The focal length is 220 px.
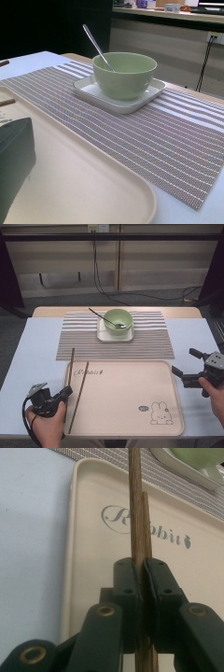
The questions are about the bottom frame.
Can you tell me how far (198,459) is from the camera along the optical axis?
0.321 meters

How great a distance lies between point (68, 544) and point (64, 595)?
1.21 inches

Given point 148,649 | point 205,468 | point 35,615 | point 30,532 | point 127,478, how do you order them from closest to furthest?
point 148,649 < point 35,615 < point 30,532 < point 127,478 < point 205,468

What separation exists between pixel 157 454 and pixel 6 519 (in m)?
0.239

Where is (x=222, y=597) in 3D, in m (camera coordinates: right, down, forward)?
(0.104, 0.035, 0.202)

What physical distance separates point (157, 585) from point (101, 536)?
0.086 meters

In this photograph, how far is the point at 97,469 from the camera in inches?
7.63

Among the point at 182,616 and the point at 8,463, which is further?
the point at 8,463

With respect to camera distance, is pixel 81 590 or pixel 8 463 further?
pixel 8 463

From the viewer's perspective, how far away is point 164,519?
22.0cm

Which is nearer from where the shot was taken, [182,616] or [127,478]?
[182,616]

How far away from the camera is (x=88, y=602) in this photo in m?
0.126

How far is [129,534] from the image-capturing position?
0.177m

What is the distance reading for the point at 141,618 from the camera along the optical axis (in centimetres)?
8.2

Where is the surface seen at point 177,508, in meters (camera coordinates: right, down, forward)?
(0.073, -0.057, 0.241)

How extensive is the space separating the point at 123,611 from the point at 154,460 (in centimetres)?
27.3

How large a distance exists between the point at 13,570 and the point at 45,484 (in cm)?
7.5

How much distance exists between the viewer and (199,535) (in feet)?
0.790

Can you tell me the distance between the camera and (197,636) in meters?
0.059

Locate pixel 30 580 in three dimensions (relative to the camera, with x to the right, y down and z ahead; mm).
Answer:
(-43, 11, 117)

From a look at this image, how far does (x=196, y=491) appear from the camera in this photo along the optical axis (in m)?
0.316

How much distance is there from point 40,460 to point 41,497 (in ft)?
0.133

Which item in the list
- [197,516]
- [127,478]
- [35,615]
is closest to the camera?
[35,615]
